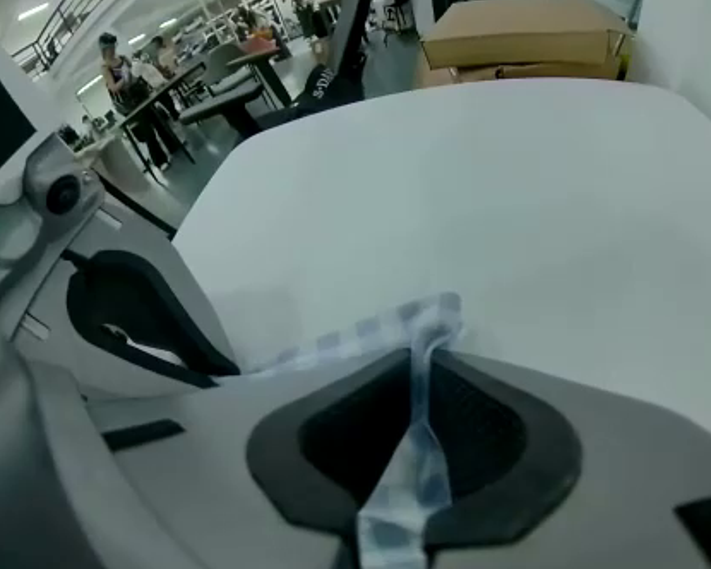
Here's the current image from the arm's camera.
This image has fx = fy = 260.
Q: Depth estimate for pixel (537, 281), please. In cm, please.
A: Looks like 11.0 cm.
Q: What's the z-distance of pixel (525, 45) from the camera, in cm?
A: Maybe 18.5 cm.
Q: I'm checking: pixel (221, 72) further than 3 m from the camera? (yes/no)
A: no
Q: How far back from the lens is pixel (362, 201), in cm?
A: 18.1 cm or so.
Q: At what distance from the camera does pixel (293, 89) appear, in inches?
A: I'd estimate 94.5 in.
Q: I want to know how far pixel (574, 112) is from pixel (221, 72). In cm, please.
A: The distance is about 275.2 cm.
